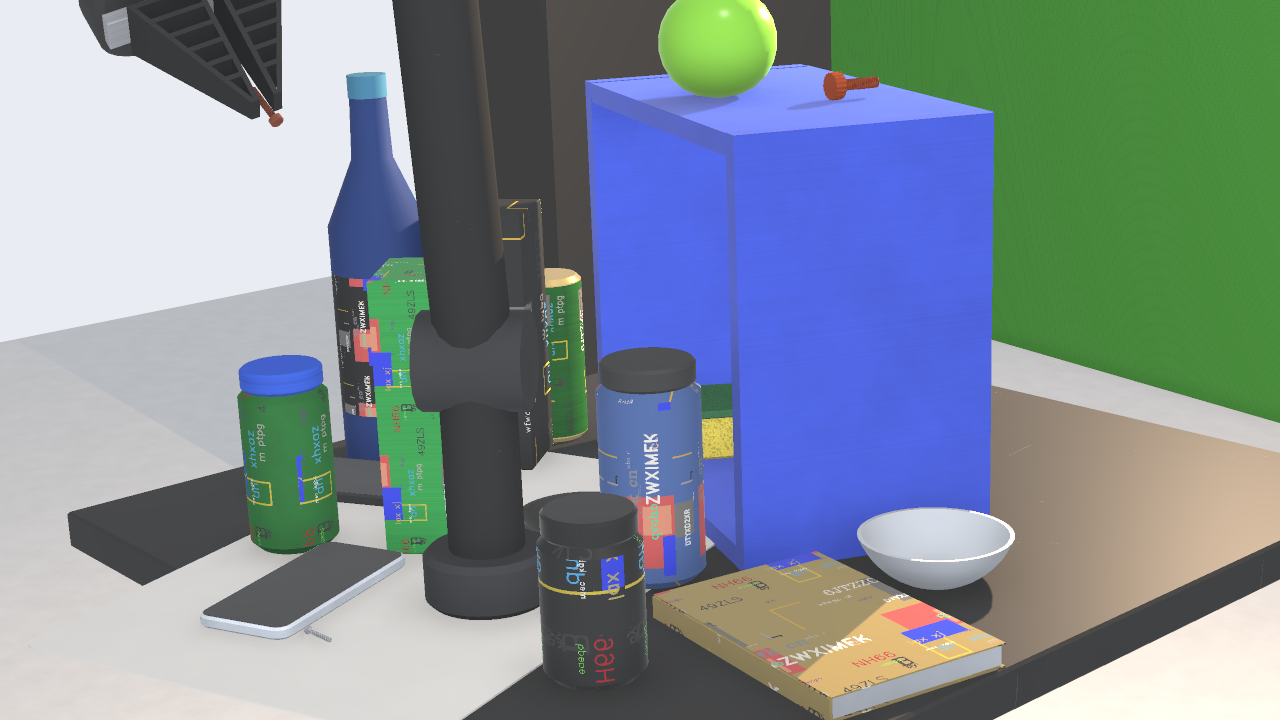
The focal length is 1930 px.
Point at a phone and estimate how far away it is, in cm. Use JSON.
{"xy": [302, 590], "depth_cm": 124.1}
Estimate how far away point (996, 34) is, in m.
5.127
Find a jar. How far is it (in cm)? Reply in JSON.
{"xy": [592, 591], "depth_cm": 107.7}
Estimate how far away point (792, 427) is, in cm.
125.0
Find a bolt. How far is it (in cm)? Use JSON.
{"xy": [841, 85], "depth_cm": 132.0}
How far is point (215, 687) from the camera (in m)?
1.122
